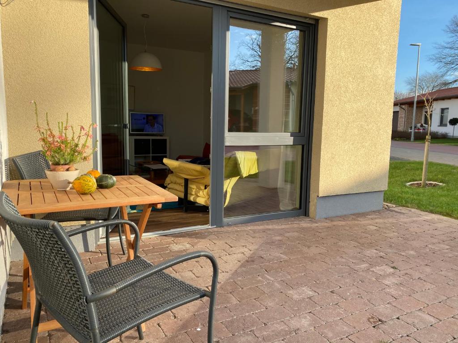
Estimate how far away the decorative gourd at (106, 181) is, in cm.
233.6
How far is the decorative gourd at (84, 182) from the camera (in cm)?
212.9
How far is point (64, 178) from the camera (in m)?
2.225
